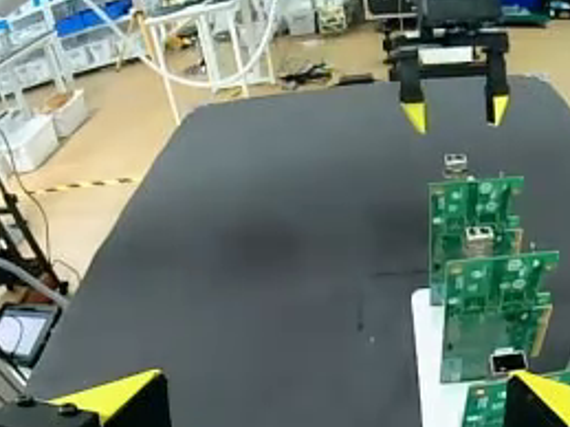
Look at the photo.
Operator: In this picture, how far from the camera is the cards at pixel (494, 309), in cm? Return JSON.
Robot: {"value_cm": 24.7}
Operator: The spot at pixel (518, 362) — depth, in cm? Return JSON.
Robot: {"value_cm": 16.8}
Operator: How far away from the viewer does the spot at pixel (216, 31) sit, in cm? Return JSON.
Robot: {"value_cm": 295.6}
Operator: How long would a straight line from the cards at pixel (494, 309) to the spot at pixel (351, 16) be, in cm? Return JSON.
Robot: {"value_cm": 385.3}
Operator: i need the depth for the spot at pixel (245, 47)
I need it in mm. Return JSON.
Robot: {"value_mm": 2991}
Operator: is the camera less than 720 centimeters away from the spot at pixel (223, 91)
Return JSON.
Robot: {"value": true}
